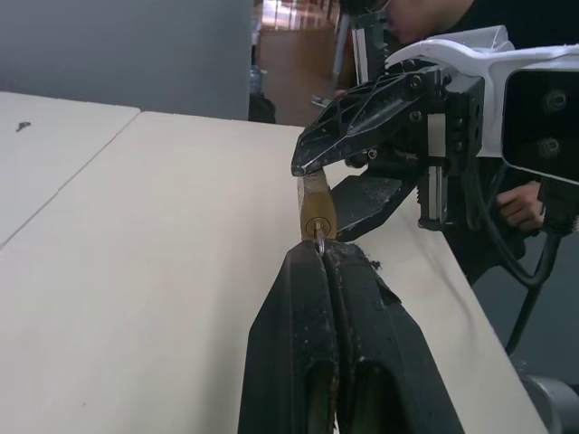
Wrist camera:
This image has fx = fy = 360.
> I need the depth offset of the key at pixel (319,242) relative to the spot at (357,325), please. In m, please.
0.033 m
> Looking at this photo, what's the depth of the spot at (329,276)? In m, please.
0.076 m
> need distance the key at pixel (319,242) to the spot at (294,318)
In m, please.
0.035 m
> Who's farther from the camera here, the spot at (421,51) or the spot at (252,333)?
the spot at (421,51)
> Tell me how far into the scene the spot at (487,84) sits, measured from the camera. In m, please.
0.147 m
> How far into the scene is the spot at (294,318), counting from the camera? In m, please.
0.063 m
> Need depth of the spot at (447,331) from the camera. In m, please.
0.256 m
